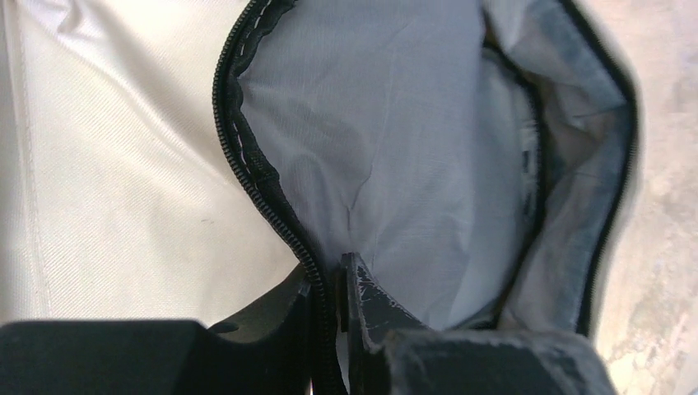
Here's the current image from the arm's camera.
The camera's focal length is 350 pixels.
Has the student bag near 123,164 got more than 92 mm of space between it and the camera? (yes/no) yes
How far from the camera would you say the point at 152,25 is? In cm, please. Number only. 21.7
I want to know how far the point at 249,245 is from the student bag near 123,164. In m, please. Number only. 0.093
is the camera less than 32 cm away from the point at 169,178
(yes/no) yes
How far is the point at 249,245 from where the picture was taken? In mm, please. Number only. 247
